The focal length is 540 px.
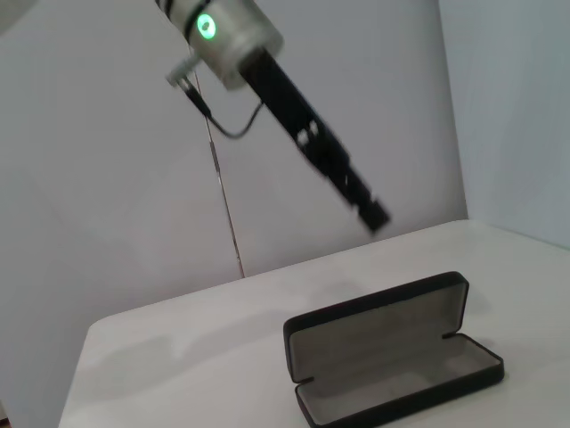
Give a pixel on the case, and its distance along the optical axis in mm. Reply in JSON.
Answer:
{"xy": [393, 360], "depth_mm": 514}

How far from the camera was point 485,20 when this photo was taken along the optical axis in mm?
746

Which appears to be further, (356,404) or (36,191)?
(36,191)

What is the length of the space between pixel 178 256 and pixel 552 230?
540 millimetres

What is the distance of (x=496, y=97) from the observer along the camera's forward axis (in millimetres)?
764

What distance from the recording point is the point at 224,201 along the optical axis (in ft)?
2.755

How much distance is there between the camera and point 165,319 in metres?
0.745

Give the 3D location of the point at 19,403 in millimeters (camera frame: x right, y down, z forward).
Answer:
(-416, 288, 833)

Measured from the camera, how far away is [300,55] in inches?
32.07

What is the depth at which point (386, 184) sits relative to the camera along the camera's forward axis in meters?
0.892

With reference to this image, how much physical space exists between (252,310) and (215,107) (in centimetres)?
30.6

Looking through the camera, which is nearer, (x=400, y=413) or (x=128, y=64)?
(x=400, y=413)

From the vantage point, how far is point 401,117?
0.872 metres

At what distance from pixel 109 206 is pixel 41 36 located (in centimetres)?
24.8

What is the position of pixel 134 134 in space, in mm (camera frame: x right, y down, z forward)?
(-229, -118, 789)

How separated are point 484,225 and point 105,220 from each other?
0.599m

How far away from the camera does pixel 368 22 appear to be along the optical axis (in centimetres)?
82.6

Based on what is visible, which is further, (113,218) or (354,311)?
(113,218)
